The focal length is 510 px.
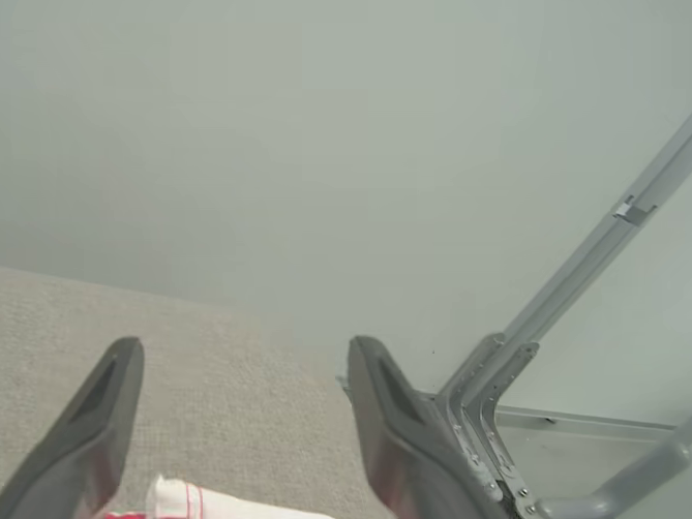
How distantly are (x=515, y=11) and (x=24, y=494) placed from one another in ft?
2.09

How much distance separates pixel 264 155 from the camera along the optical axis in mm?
592

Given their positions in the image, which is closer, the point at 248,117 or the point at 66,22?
the point at 66,22

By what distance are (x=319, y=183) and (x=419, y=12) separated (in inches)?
7.91

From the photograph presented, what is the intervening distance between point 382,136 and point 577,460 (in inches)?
30.16

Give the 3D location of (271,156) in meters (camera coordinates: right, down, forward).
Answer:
(-0.086, -0.118, 0.596)

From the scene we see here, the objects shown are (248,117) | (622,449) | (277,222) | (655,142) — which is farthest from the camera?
(622,449)

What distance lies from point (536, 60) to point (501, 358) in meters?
0.45

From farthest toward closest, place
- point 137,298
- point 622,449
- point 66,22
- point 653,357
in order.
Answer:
1. point 622,449
2. point 653,357
3. point 66,22
4. point 137,298

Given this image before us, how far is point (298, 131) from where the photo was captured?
23.19 inches

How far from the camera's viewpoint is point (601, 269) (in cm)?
81.5

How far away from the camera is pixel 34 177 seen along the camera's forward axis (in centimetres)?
52.2

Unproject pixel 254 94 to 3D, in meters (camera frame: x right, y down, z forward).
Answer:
(-0.097, -0.175, 0.552)

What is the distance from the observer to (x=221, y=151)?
1.884 ft

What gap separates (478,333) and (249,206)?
438mm

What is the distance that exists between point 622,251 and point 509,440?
387mm

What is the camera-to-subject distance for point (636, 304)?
89.1 centimetres

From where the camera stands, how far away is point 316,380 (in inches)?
13.81

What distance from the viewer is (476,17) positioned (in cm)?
58.0

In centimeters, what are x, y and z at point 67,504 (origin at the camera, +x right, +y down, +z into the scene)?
(-3.7, 3.3, 6.1)

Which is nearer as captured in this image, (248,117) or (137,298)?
(137,298)

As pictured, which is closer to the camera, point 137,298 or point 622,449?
point 137,298

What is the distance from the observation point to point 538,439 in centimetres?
102.9
